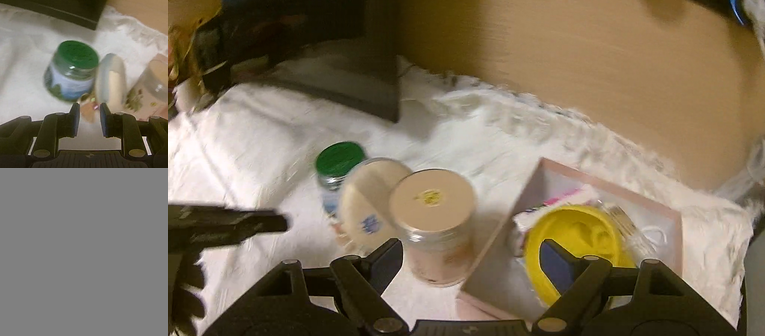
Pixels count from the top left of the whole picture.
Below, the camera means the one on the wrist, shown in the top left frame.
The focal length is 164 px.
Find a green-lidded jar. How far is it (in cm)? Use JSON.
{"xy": [72, 70], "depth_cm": 21.4}
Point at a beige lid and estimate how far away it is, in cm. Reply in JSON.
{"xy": [160, 85], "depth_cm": 22.8}
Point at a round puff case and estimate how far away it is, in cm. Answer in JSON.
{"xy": [111, 80], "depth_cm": 21.7}
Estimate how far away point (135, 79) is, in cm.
38.4
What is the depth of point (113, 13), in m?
0.400
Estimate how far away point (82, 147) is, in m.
0.209
